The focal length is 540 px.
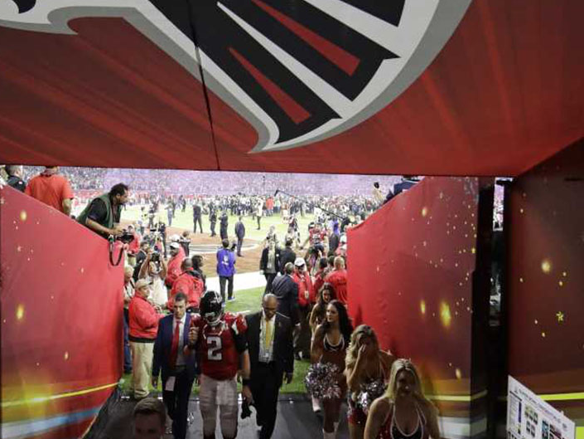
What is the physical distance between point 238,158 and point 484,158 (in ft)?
4.33

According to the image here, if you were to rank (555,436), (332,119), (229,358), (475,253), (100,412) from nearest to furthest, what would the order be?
(332,119)
(555,436)
(475,253)
(229,358)
(100,412)

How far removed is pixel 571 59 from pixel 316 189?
1204 cm

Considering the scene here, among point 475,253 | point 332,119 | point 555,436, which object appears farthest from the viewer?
point 475,253

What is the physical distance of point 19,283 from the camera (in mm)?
3674

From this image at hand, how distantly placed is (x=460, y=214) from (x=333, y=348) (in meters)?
2.17

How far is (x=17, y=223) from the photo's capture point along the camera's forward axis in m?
3.63

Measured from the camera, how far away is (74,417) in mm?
4991

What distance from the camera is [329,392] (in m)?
5.10

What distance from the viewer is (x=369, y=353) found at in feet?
15.0

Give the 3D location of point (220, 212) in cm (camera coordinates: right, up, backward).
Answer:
(-193, 18, -1444)

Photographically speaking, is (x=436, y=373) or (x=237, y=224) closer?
(x=436, y=373)

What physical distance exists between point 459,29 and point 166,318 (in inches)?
173

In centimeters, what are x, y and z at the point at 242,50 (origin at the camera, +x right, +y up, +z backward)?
(-16, 54, -174)

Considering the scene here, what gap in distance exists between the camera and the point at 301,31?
1624 mm

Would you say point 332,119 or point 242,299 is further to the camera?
point 242,299

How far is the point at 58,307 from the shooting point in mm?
4579

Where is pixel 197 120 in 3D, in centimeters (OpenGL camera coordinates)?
(-44, 45, -246)

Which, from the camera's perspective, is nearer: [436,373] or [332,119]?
[332,119]

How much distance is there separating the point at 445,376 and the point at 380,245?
6.84 ft

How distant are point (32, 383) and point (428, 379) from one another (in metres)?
3.03

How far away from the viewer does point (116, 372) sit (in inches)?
279

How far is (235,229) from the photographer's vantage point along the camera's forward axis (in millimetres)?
14547
